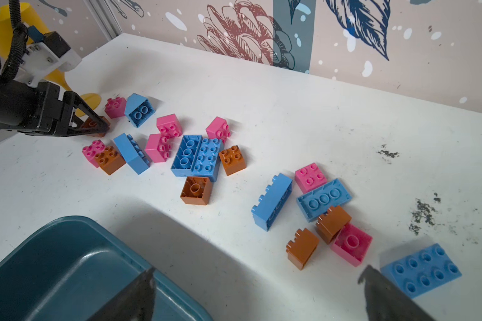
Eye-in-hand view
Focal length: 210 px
Question: Hey, is the light blue brick near x=330, y=194 within 5 in of your fingertips right now?
Answer: No.

Question: how much further forward from the fingertips to the pink brick near x=351, y=244
Answer in inches.
Answer: 4.3

Question: Need the left-right offset of the pink brick near x=351, y=244 wrt the fingertips. Answer in inches. Positive means right.
Answer: 4.1

